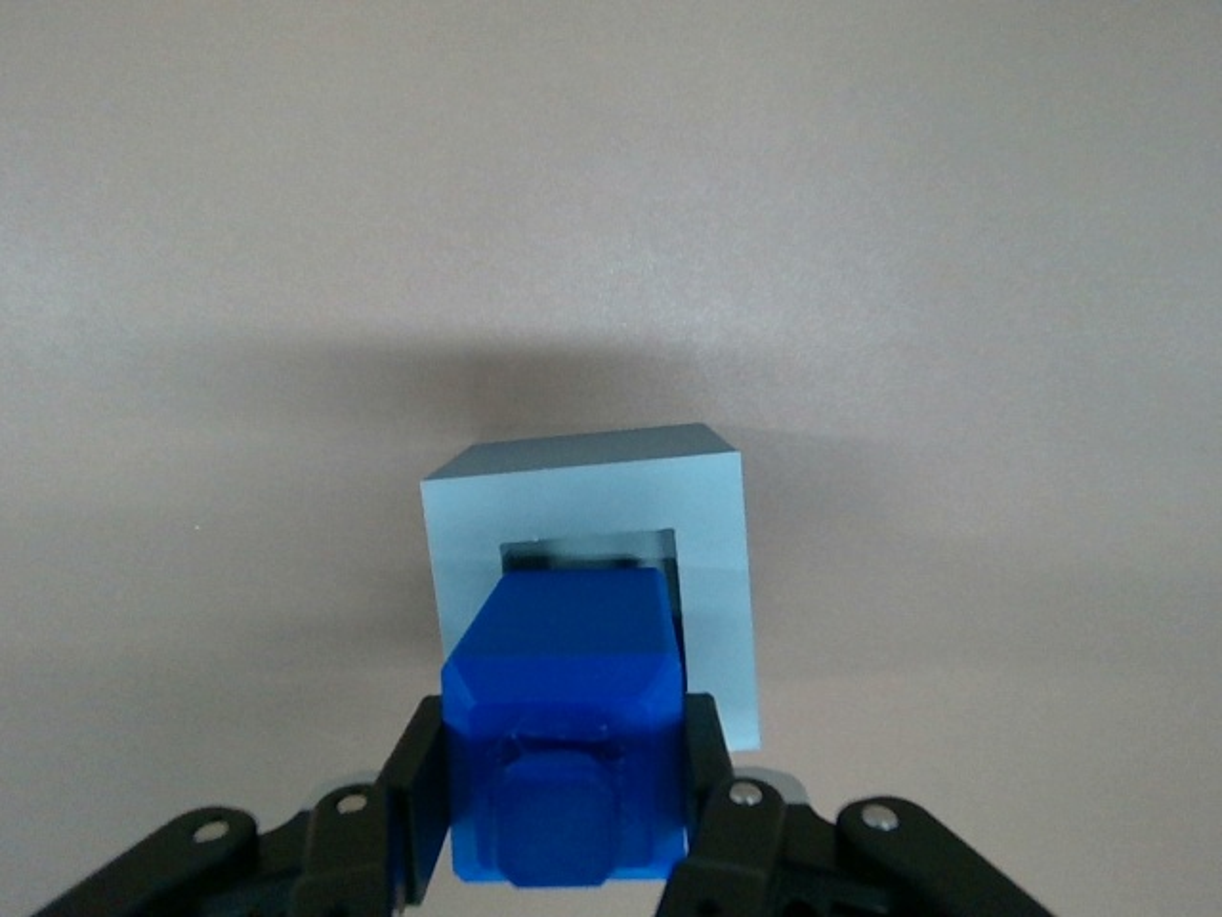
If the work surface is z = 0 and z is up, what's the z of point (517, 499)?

7.8 centimetres.

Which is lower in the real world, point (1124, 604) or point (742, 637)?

Point (1124, 604).

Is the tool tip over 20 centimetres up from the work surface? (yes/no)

No.

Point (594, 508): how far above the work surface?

7.8 centimetres.

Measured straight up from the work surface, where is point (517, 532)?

7.8 centimetres.

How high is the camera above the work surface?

27.9 centimetres.

